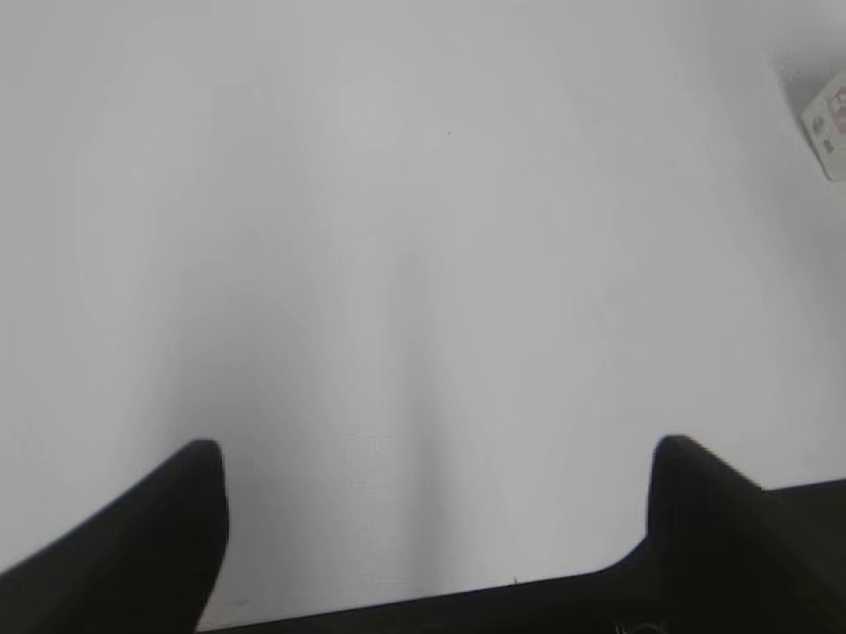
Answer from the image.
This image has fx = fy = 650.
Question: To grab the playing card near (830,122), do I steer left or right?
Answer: Right!

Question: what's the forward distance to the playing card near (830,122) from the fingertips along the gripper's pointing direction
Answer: I'd say 29.5cm.

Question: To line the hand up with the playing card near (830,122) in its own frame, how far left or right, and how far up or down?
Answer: Move 23.2cm right and 3.3cm up.

